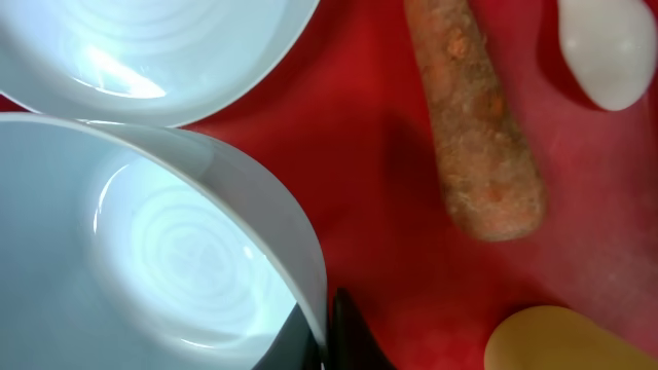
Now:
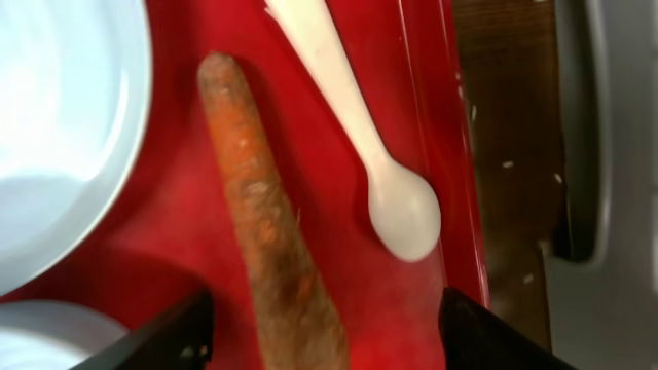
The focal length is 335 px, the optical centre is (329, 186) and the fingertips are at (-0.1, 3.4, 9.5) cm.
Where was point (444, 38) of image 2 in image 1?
out of view
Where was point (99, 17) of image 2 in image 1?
out of view
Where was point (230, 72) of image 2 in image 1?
out of view
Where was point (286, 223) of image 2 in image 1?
[476, 35]
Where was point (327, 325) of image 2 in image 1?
[524, 147]
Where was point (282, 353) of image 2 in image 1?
[474, 167]
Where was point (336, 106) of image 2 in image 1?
out of view
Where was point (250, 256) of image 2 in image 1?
[436, 72]
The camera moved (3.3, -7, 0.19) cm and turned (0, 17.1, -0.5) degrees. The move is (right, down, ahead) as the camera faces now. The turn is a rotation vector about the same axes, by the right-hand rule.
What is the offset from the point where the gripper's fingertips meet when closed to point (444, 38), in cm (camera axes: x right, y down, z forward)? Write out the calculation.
Match in image 1: out of view, so can't triangulate
Depth by eye ~ 14.0 cm
Right of the camera = (x - centre x) * depth / focal length = (444 - 329) * 14.0 / 335 = 4.8 cm
Down from the camera = (y - centre y) * depth / focal length = (38 - 186) * 14.0 / 335 = -6.2 cm
Offset = (right, down, depth) - fingertips = (4.8, -6.2, 14.0) - (-0.1, 3.4, 9.5) = (4.9, -9.6, 4.5) cm
Between the fingers? no
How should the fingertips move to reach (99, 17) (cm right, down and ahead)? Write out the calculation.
Match in image 1: out of view, so can't triangulate
Depth by eye ~ 11.7 cm
Right of the camera ~ -8.2 cm
Down from the camera ~ -6.0 cm
Offset = (right, down, depth) - fingertips = (-8.2, -6.0, 11.7) - (-0.1, 3.4, 9.5) = (-8.1, -9.4, 2.2) cm
Between the fingers? no
